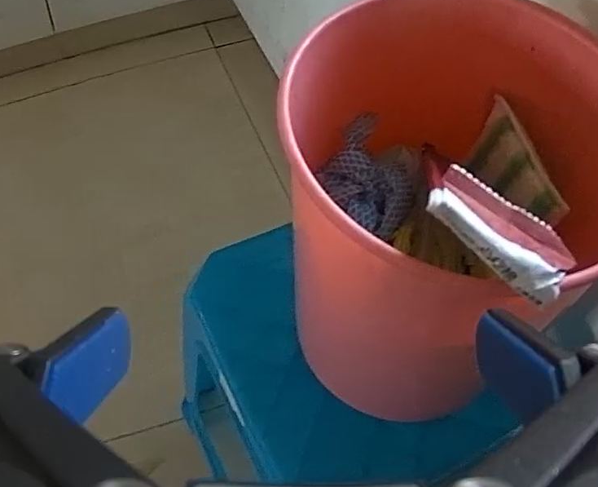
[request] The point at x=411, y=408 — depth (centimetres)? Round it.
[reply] The point at x=411, y=408 sits about 38cm away.
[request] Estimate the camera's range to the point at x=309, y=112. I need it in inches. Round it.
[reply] Looks like 12in.
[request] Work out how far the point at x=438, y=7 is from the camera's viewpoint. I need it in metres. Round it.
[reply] Maybe 0.32m.
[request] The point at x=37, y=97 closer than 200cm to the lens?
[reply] yes
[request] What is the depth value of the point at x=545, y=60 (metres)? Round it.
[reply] Somewhere near 0.32m.
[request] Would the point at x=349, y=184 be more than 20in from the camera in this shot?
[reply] no
